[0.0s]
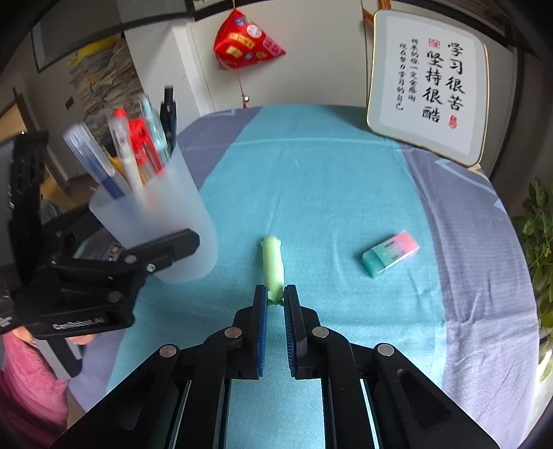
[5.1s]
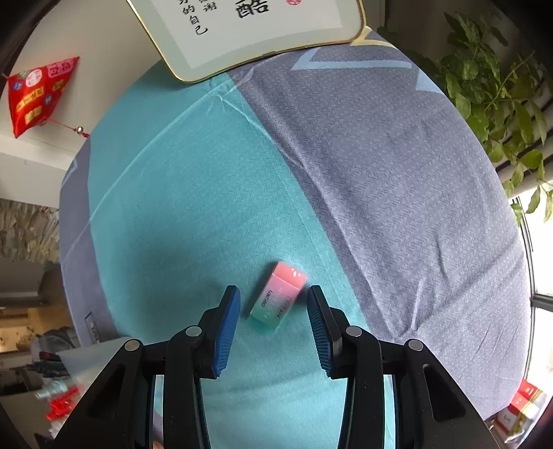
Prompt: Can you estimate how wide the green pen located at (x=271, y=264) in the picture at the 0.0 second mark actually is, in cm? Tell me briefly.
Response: Just about 1.5cm.

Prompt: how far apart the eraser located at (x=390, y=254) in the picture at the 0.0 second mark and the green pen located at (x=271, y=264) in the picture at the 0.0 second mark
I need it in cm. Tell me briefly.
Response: About 9.0cm.

